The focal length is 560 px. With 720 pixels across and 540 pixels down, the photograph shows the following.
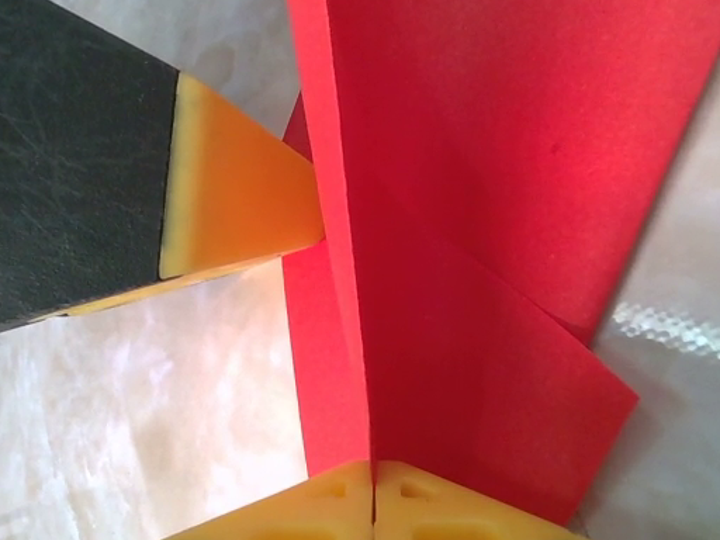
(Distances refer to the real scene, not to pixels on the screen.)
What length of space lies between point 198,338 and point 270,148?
0.076 metres

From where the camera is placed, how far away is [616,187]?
0.270 ft

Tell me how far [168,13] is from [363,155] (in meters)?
0.133

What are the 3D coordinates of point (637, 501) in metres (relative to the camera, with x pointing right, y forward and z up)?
(0.039, 0.075, -0.032)

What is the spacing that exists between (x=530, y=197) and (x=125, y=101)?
0.224 feet

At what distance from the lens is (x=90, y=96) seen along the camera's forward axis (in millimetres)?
89

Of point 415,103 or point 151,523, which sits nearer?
point 415,103

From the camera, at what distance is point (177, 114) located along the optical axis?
94 millimetres

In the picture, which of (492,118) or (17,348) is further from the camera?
(17,348)

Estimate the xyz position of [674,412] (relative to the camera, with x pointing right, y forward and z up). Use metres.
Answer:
(0.043, 0.073, -0.019)

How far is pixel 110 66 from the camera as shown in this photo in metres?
0.090

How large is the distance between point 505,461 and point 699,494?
0.091 feet

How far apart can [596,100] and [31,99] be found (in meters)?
0.088

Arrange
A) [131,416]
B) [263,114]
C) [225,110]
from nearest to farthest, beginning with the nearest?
[225,110]
[263,114]
[131,416]

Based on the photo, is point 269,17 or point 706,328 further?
point 269,17

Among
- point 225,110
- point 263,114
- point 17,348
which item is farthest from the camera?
point 17,348

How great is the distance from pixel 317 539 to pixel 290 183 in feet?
0.207

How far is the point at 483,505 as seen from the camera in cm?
7.2

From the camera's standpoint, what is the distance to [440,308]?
0.099 meters

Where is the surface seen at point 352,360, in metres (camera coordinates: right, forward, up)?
(-0.002, 0.112, -0.018)

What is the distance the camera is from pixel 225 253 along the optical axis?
9.7 centimetres

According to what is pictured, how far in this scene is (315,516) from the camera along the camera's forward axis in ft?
0.231

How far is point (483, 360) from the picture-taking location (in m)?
0.093
